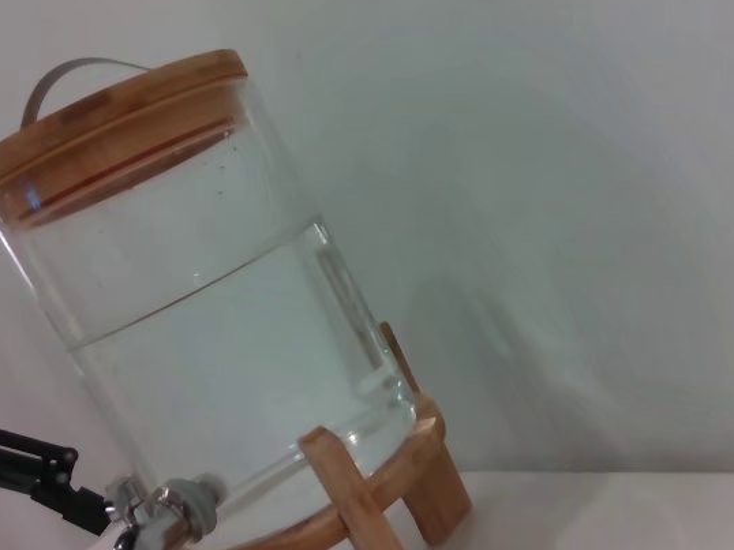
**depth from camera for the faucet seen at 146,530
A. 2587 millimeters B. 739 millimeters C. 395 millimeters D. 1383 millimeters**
C.

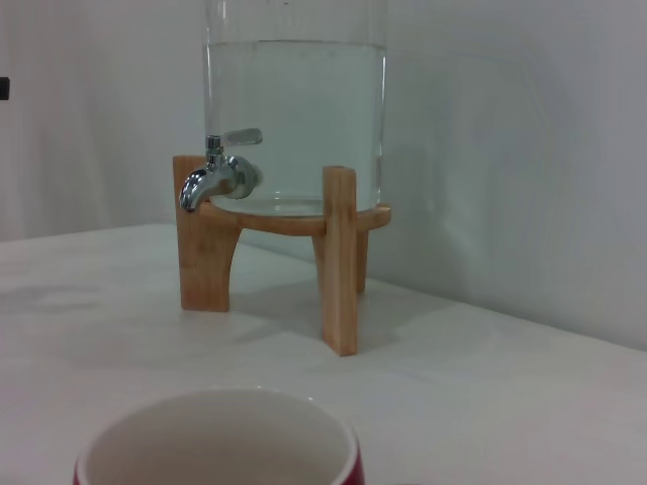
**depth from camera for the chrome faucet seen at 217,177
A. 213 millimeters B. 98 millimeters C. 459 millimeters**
C.

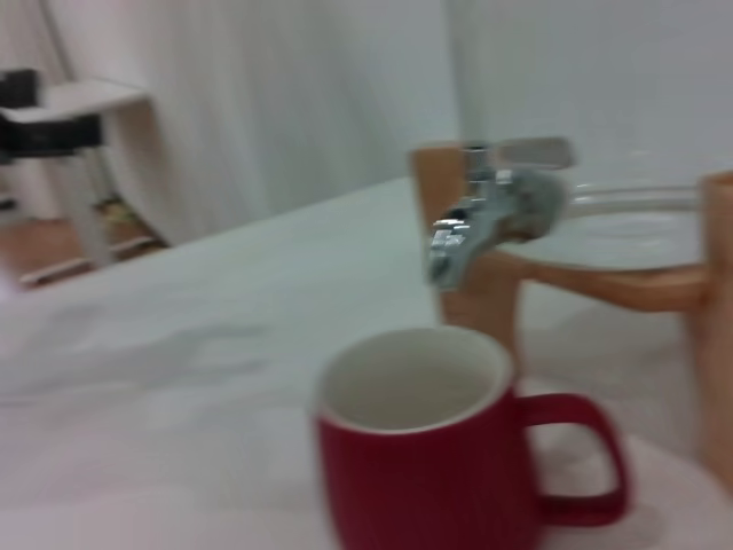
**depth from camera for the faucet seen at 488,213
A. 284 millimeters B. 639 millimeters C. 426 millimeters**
A.

